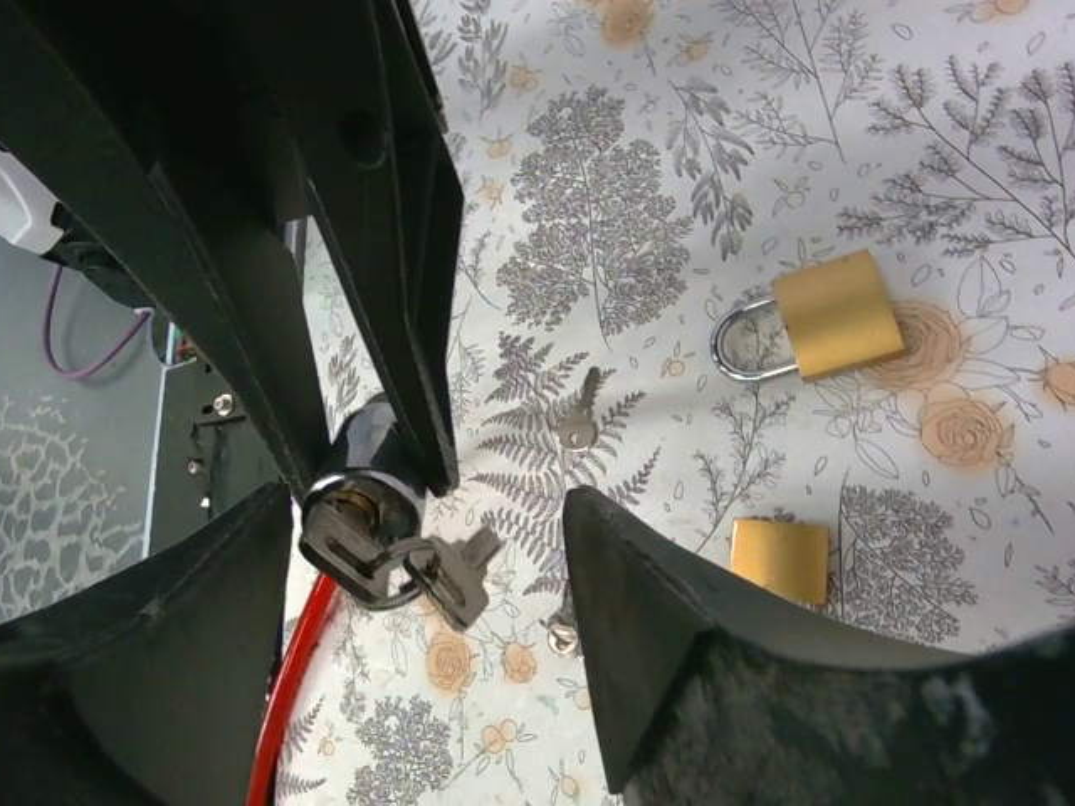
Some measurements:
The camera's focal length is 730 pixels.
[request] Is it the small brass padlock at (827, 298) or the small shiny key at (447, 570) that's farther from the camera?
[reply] the small brass padlock
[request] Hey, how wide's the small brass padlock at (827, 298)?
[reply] 4.6cm
